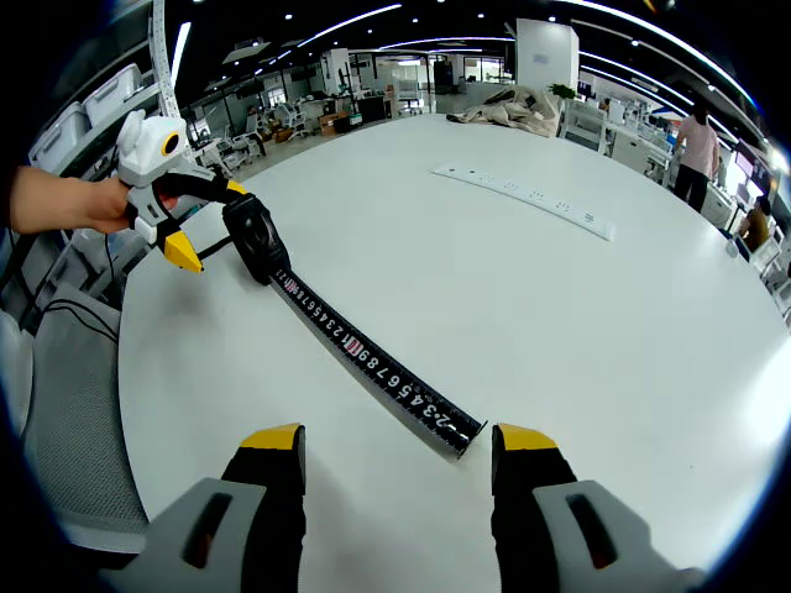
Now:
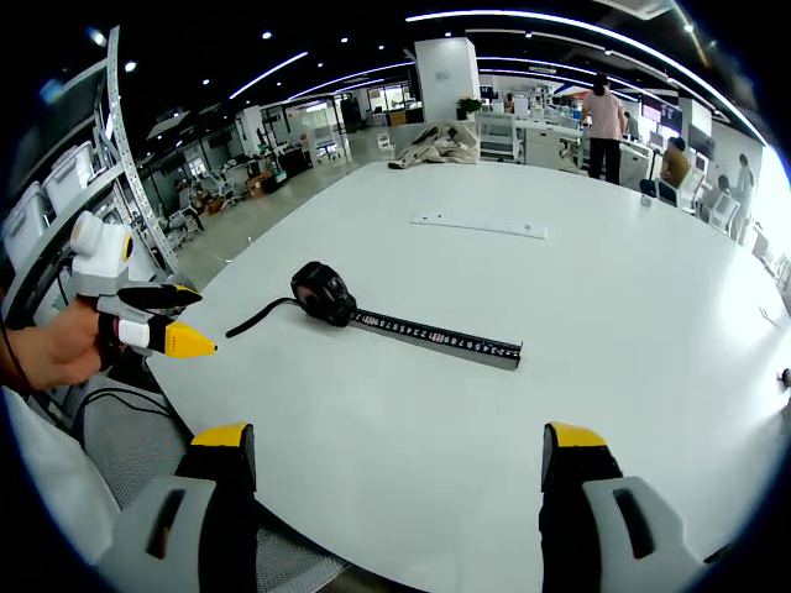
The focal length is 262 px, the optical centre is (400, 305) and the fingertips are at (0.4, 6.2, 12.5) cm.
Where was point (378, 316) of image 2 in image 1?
[301, 285]
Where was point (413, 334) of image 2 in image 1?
[325, 326]
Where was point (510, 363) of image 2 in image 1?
[448, 449]
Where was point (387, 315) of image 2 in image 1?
[311, 287]
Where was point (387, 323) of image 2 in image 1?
[305, 296]
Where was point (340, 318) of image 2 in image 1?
[260, 271]
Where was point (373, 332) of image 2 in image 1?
[287, 304]
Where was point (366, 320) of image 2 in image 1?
[287, 284]
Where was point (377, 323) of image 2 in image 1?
[296, 292]
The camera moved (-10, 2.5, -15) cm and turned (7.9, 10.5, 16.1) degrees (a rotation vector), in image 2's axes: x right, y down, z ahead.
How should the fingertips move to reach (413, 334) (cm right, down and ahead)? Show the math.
In image 1: (325, 326)
Lens distortion: small
Corrected for the turn = (325, 326) rotated by (-7.9, -10.5, -16.1) degrees = (283, 395)
Disparity in x = 283 - 413 = -130 px
Pixels from centre = 283 - 400 = -117 px
Depth = (focal length · move right - pixels from centre · move ahead) / disparity = (262 · (-10) - (-117) · (-15)) / (-130) = (-2620 - 1755) / (-130) = -4375 / (-130) = 33.7 cm
Right of the camera = (x - centre x) · depth / focal length = (413 - 400) · 33.7 / 262 = 1.7 cm
Down from the camera = (y - centre y) · depth / focal length = (334 - 305) · 33.7 / 262 = 3.7 cm
Offset = (right, down, depth) - fingertips = (1.7, 3.7, 33.7) - (0.4, 6.2, 12.5) = (1.3, -2.5, 21.2) cm
Between the fingers? no
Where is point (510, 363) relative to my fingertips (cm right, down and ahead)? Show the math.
In image 1: (448, 449)
Lens distortion: significant, but it mostly cancels in the depth
Corrected for the turn = (448, 449) rotated by (-7.9, -10.5, -16.1) degrees = (447, 480)
Disparity in y = 480 - 363 = 117 px
Pixels from centre = 480 - 305 = 175 px
Depth = (focal length · move down - pixels from centre · move ahead) / disparity = (262 · 2.5 - 175 · (-15)) / 117 = (655 - (-2625)) / 117 = 3280 / 117 = 28.0 cm
Right of the camera ≈ 12.9 cm
Down from the camera ≈ 6.7 cm
Offset = (right, down, depth) - fingertips = (12.9, 6.7, 28.0) - (0.4, 6.2, 12.5) = (12.5, 0.5, 15.5) cm
Between the fingers? no
